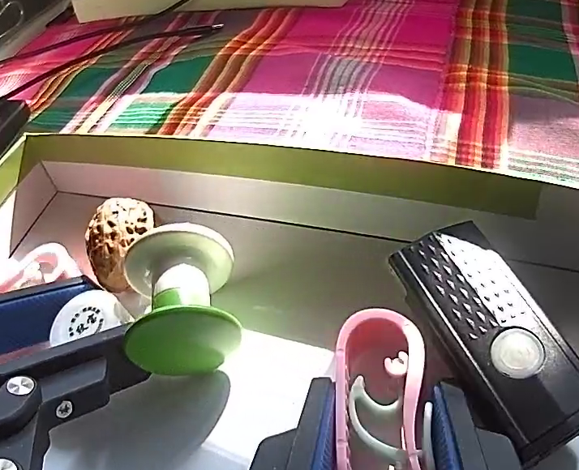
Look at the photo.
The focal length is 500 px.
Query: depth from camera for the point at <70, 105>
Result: 28.2 cm.
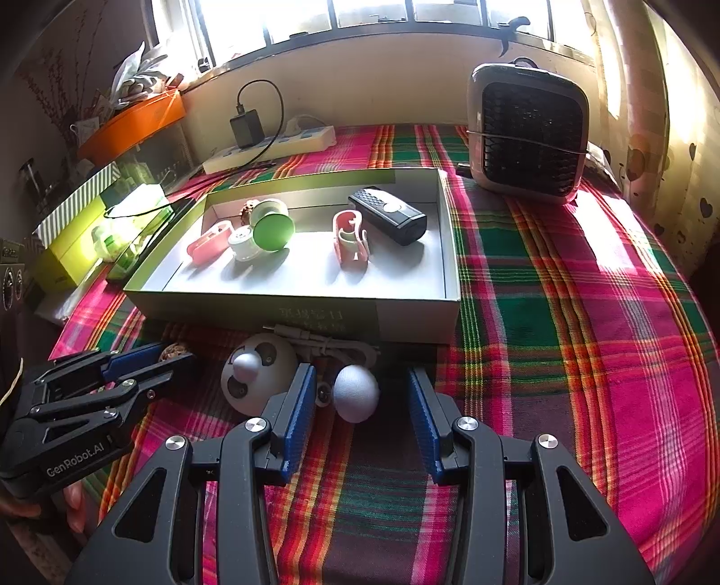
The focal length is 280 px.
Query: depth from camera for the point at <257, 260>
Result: 21.3 cm.
